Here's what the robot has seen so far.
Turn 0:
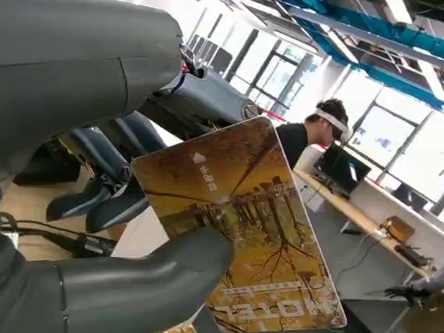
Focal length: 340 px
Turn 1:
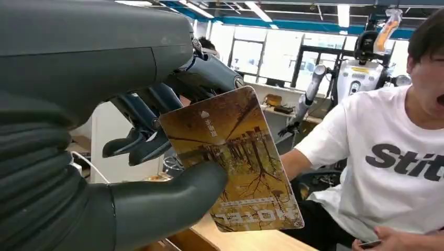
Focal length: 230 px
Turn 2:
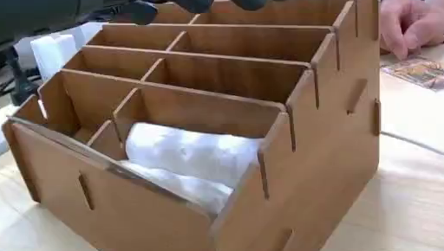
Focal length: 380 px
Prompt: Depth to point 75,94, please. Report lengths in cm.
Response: Roughly 28 cm.

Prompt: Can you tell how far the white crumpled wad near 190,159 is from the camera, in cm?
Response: I'd estimate 18 cm.

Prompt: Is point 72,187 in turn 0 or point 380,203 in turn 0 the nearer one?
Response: Point 72,187 in turn 0 is in front.

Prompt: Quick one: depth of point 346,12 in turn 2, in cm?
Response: The camera is 18 cm from point 346,12 in turn 2.

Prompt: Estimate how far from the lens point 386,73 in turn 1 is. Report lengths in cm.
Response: 150 cm from the camera.

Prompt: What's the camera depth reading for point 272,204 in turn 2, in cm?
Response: I'd say 16 cm.

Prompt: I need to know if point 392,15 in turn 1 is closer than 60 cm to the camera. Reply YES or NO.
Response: NO

